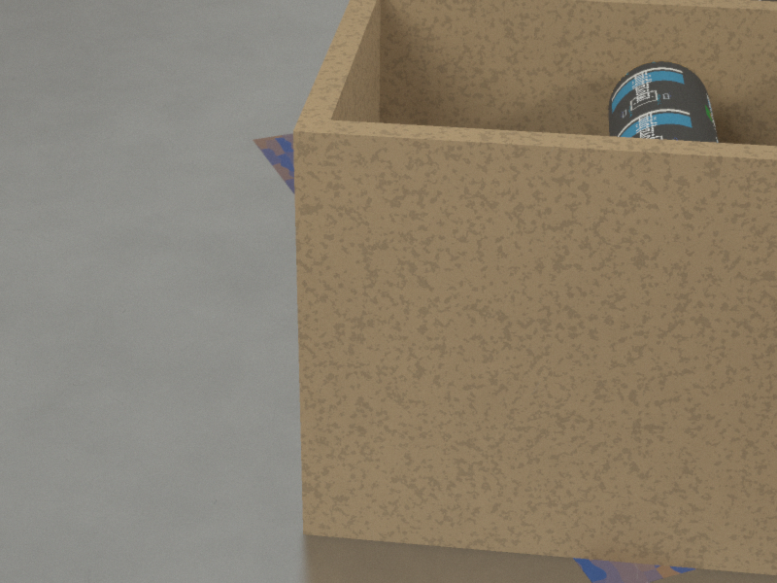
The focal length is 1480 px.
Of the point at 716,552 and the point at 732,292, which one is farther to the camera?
the point at 716,552

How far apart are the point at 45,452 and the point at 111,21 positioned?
671 millimetres

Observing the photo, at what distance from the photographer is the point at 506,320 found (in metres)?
0.667

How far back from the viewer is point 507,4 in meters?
0.786

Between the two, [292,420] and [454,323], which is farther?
[292,420]

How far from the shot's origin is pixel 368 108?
2.545 feet

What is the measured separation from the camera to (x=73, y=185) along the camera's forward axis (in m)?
1.082

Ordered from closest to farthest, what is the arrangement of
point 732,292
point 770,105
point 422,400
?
1. point 732,292
2. point 422,400
3. point 770,105

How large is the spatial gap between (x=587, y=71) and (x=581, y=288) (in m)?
0.188

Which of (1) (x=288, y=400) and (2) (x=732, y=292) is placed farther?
(1) (x=288, y=400)

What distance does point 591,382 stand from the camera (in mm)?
678

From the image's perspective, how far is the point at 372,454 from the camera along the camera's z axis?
0.714 metres

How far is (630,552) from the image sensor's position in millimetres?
724

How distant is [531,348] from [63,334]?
0.351 m

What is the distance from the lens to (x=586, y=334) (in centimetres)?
66.6

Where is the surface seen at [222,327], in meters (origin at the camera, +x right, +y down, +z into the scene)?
(-0.102, 0.022, 0.913)

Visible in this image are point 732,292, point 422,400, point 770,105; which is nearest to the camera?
point 732,292

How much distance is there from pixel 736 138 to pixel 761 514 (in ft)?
0.711

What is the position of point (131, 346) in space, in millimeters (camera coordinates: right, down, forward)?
(-155, 33, 894)

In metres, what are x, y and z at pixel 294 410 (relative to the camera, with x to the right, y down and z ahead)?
(-0.053, 0.067, 0.838)

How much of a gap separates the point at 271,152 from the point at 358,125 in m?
0.502

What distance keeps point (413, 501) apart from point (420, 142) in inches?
7.56

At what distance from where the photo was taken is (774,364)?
0.662 m
